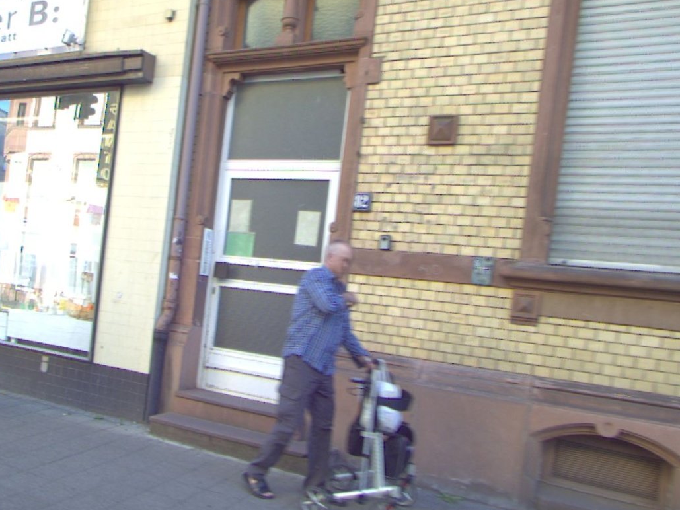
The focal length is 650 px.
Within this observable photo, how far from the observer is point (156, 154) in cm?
621

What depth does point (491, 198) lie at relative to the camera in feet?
17.2

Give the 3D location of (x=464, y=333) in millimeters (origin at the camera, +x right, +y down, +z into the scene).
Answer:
(936, 592, 5240)

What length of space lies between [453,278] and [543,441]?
1.32 m

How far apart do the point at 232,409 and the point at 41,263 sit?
3471 millimetres

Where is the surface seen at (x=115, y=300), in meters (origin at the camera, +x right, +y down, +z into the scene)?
(-2.23, 0.42, 6.21)

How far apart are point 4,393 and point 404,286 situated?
4426 millimetres

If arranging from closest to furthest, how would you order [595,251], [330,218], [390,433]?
[390,433] → [595,251] → [330,218]

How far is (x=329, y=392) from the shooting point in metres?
4.58

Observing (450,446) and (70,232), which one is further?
(70,232)

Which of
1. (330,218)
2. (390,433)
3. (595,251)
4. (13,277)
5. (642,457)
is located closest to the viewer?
(390,433)

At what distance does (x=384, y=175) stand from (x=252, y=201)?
1.36 m

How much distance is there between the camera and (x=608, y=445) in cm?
496

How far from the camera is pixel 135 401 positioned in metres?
5.94

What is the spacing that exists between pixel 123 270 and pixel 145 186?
820 mm

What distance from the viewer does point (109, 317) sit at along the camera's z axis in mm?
6219

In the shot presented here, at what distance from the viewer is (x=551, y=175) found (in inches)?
204

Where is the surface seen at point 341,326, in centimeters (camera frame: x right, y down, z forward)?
(0, 48, 465)

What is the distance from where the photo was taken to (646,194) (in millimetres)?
5100

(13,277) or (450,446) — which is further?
(13,277)

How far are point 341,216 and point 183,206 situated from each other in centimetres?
155

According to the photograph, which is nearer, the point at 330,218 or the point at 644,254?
the point at 644,254

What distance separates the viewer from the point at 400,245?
547 centimetres
